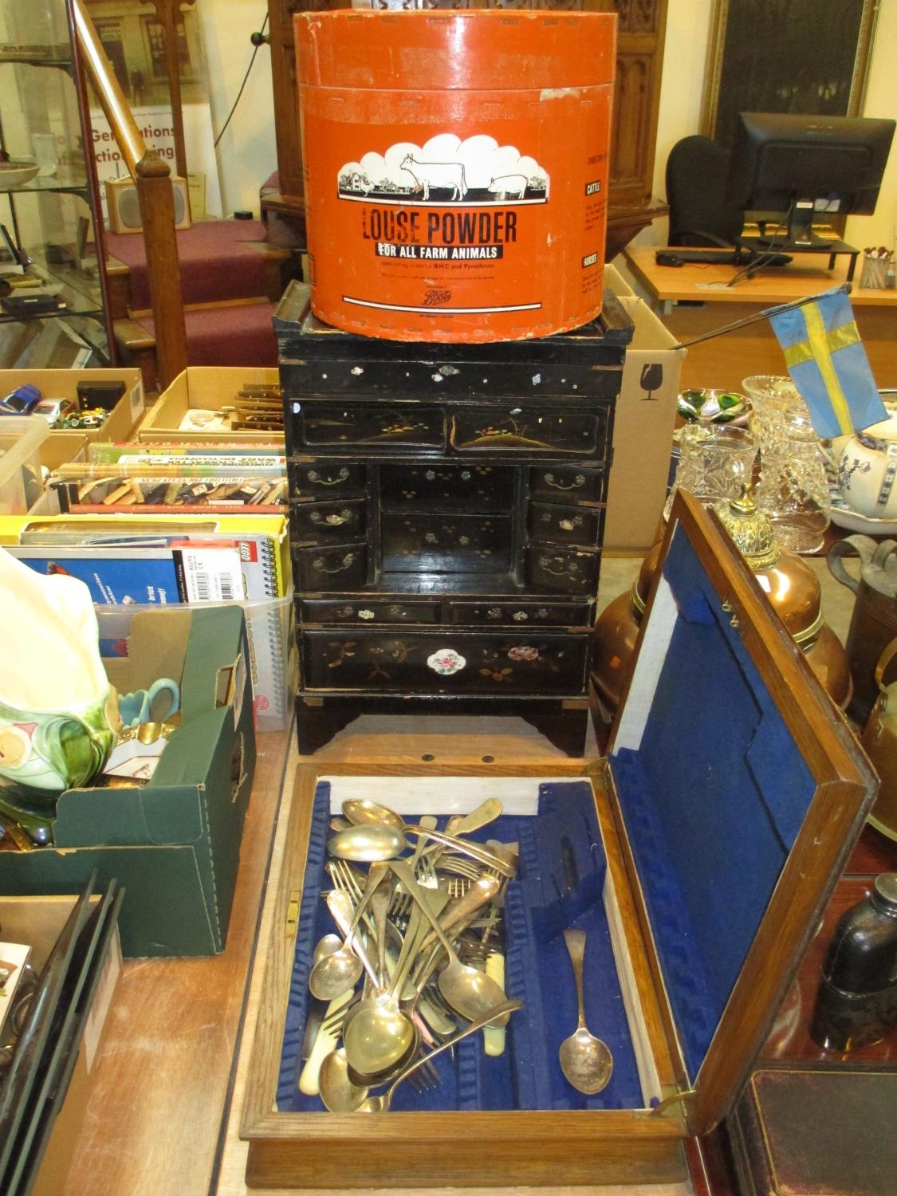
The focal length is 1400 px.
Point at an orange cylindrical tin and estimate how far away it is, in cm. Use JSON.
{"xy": [456, 170], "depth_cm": 115.6}
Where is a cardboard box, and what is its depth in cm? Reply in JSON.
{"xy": [643, 428], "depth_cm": 197.9}
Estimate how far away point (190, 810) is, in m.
1.12
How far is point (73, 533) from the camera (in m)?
1.41
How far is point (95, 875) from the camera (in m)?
1.12
